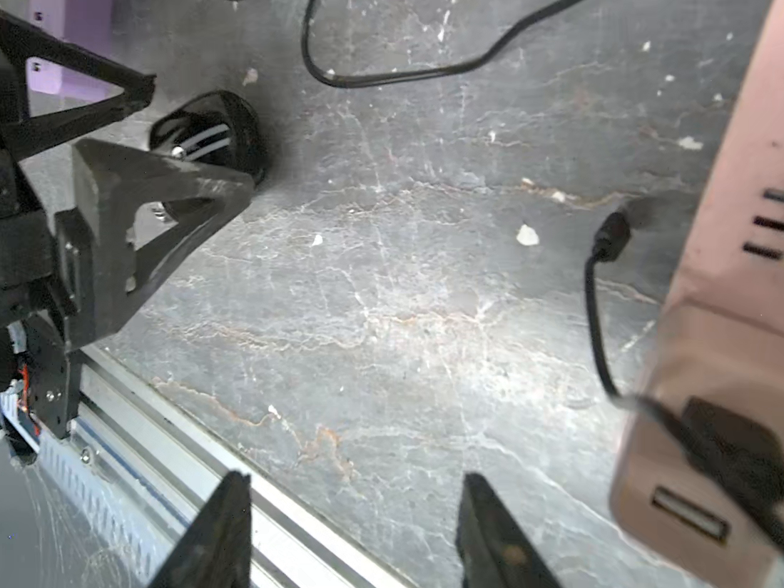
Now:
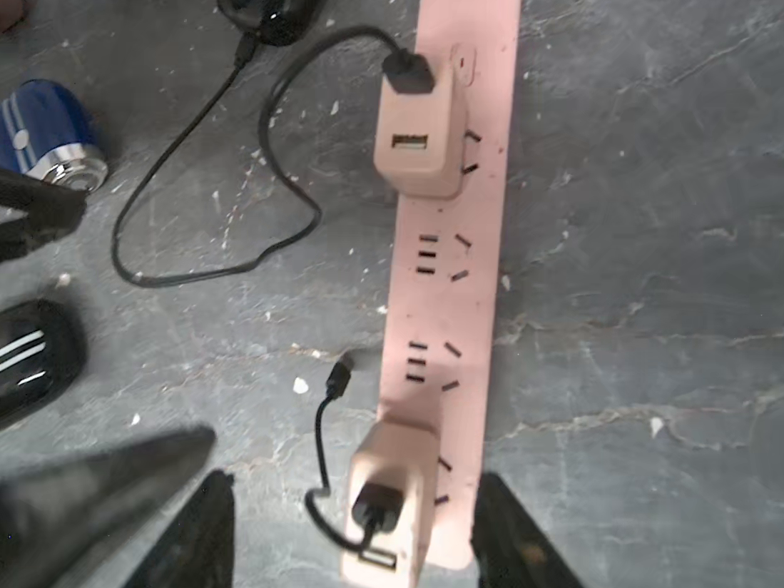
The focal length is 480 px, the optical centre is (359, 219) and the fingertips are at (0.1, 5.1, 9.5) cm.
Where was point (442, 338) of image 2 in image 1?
out of view
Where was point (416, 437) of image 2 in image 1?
[771, 347]
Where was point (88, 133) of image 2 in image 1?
out of view
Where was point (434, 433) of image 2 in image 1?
out of view
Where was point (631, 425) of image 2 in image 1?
out of view
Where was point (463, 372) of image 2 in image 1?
out of view
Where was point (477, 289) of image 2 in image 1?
out of view
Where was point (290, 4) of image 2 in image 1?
out of view
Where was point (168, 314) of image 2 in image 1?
[362, 123]
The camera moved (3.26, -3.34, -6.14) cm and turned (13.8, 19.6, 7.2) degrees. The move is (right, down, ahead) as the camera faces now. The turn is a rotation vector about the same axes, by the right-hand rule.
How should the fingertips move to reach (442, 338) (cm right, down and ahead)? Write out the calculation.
Match in image 1: out of view, so can't triangulate
Depth ≈ 19.9 cm
Right of the camera ≈ 3.5 cm
Down from the camera ≈ 4.6 cm
From the fingertips = (right, down, depth) − fingertips = (3.5, 4.6, 19.9) − (0.1, 5.1, 9.5) = (3.4, -0.5, 10.4) cm
Is that point where the fingertips would close? no
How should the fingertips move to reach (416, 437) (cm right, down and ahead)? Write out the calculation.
Match in image 1: (771, 347)
Lens distortion: small
With the camera's turn undone = (771, 347) rotated by (-13.8, -19.6, -7.2) degrees = (579, 403)
Disparity in x = 579 − 416 = 163 px
Pixels from centre = 579 − 359 = 220 px
Depth = (focal length × move right − pixels from centre × move ahead) / disparity = (480 × 3.26 − 220 × (-6.14)) / 163 = (1564.8 − (-1350.8)) / 163 = 2915.6 / 163 = 17.9 cm
Right of the camera ≈ 2.2 cm
Down from the camera ≈ 7.6 cm
From the fingertips = (right, down, depth) − fingertips = (2.2, 7.6, 17.9) − (0.1, 5.1, 9.5) = (2.1, 2.5, 8.4) cm
Is that point where the fingertips would close? no
